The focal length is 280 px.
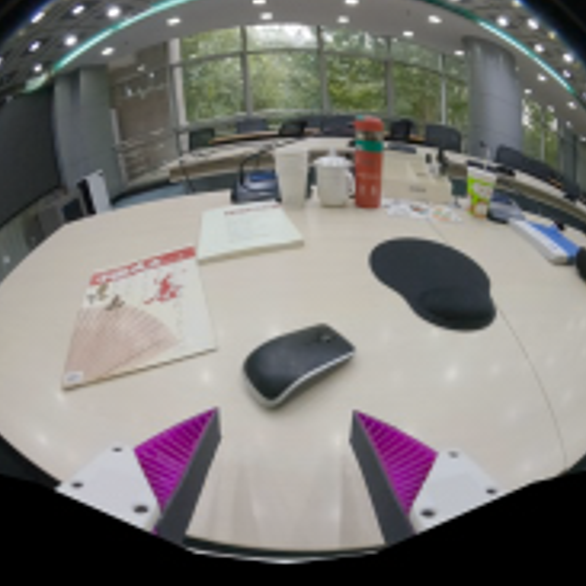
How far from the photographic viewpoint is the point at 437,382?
24.2 centimetres

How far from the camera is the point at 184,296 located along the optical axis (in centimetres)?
37.1

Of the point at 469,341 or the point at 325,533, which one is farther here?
the point at 469,341

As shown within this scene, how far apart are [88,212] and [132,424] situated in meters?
4.450

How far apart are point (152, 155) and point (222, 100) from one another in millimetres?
1680

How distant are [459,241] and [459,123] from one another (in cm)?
560.6

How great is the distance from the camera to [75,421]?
0.205m

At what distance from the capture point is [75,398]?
0.228 m

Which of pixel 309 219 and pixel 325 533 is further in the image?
pixel 309 219

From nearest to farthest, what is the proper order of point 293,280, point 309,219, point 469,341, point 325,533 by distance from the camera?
point 325,533 < point 469,341 < point 293,280 < point 309,219

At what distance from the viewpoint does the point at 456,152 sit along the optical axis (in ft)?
8.691

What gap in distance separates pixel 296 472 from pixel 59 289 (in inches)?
22.23

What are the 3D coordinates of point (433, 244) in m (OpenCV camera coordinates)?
(0.262, -0.092, 0.470)

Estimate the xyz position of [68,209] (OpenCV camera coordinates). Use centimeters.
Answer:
(-313.5, -124.4, 284.2)

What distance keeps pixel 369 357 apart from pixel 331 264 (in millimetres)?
187

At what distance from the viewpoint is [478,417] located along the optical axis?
20.1cm

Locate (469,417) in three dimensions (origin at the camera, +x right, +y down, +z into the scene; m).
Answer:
(0.167, 0.113, 0.204)

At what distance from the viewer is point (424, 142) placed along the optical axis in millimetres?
2938

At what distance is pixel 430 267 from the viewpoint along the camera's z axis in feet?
1.333

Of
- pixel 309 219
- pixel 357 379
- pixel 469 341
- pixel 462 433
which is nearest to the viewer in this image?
pixel 462 433

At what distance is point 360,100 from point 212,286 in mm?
5408

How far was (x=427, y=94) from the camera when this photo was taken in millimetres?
3938

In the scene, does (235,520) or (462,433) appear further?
(462,433)
